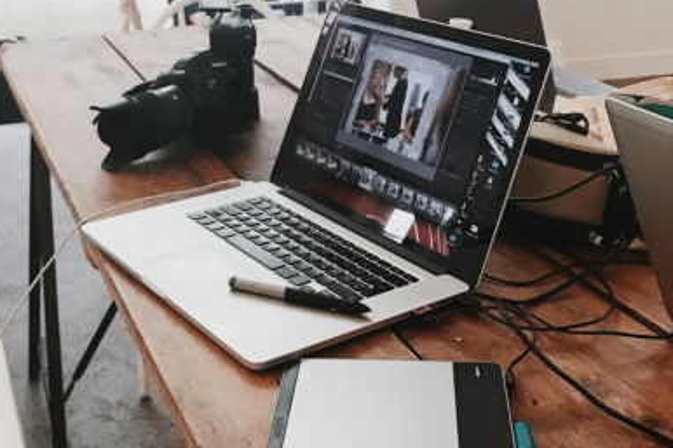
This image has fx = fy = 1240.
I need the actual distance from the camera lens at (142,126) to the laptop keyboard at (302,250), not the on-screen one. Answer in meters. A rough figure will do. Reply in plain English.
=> Straight-line distance, the camera lens at (142,126) to the laptop keyboard at (302,250): 0.3 meters.
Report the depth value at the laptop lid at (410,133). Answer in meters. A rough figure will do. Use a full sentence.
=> In this image, the depth of the laptop lid at (410,133) is roughly 1.3 meters.
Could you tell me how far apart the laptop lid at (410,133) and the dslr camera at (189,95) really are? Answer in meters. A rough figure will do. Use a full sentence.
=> The distance of the laptop lid at (410,133) from the dslr camera at (189,95) is about 0.4 meters.
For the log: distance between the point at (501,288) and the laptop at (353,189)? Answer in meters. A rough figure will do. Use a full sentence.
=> The laptop at (353,189) lies at a distance from the point at (501,288) of about 0.2 meters.
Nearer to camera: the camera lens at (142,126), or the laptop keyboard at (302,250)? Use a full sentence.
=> Weighing the camera lens at (142,126) against the laptop keyboard at (302,250) for camera distance, the nearer is the laptop keyboard.
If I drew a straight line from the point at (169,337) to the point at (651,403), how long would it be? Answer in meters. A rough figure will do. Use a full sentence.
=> The point at (169,337) and the point at (651,403) are 0.4 meters apart.
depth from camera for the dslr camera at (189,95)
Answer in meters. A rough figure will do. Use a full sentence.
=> The camera depth at the dslr camera at (189,95) is 1.5 meters.
